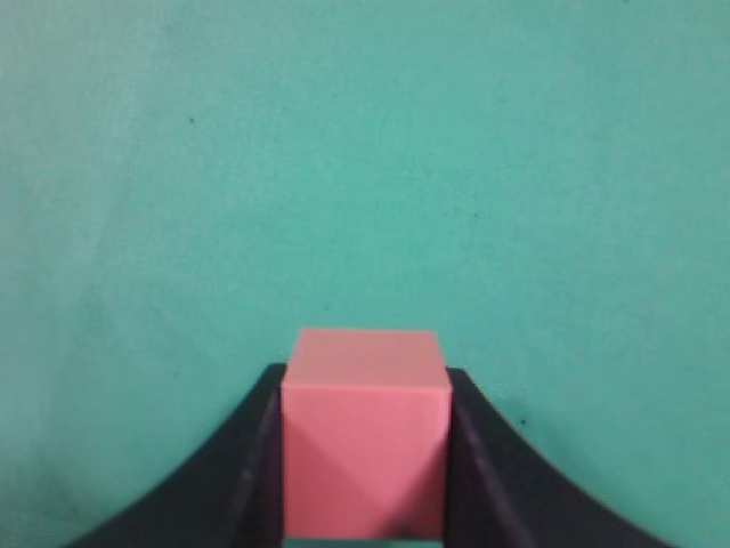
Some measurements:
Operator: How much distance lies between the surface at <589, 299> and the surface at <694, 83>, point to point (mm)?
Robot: Roughly 71 millimetres.
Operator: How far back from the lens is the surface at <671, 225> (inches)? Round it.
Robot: Looks like 6 inches.
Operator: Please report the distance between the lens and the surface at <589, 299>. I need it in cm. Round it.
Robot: Maybe 15 centimetres.
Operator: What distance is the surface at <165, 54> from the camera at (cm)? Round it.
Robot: The surface at <165, 54> sits about 17 centimetres away.
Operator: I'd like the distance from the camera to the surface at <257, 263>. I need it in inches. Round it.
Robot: I'd say 6 inches.
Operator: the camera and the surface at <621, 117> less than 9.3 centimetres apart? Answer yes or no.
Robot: no
